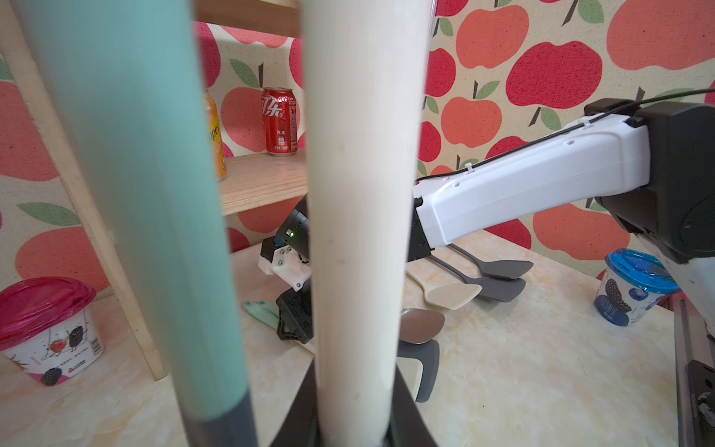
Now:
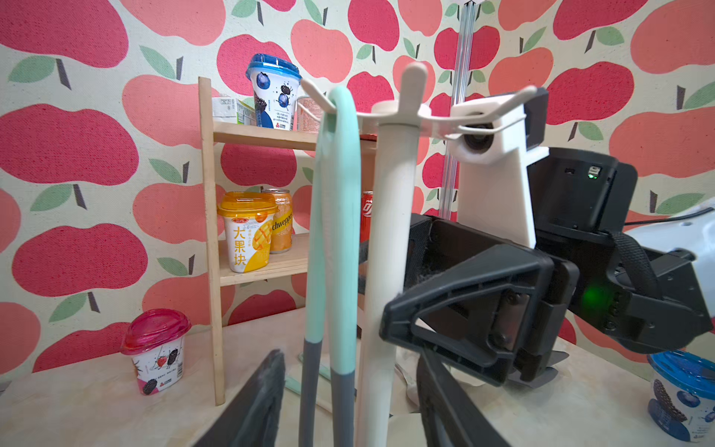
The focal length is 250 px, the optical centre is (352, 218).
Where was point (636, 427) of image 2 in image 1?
[585, 320]
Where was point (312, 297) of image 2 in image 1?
moved
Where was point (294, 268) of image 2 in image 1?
[232, 205]
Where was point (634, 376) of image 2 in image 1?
[580, 273]
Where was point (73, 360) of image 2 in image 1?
out of view
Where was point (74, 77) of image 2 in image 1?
out of view
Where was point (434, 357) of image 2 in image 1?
on the gripper
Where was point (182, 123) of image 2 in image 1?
out of view
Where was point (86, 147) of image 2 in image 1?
out of view
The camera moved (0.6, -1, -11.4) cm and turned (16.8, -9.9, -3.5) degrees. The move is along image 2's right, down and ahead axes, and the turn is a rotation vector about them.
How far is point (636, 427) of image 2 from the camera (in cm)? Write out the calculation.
In image 1: (585, 320)
Lens distortion: small, but non-square pixels can throw off triangulation
Depth ≈ 42.7 cm
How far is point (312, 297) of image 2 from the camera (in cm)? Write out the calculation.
In image 1: it moved, so can't triangulate
Depth ≈ 11.8 cm
